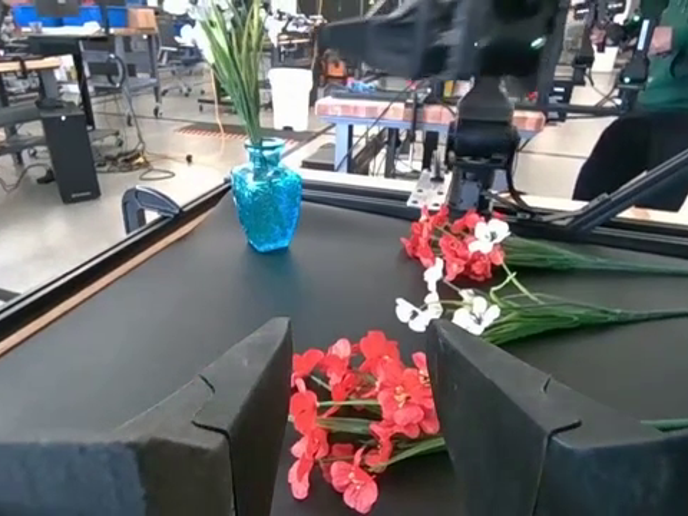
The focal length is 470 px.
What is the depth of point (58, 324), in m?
0.432
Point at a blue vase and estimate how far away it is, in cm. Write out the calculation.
Pixel: (267, 187)
Endpoints: (258, 146), (280, 249)
Size in pixels = √((280 - 258)² + (249 - 146)²) = 105 px
True size ≈ 12.2 cm
Distance = focal length · true size / size in pixels = 470 · 12.2 / 105 = 54.6 cm
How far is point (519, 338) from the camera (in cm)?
41.5
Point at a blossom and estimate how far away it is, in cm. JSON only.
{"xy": [478, 314], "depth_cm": 37.2}
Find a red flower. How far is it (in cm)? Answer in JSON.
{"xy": [353, 482], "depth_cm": 25.7}
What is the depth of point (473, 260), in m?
0.493
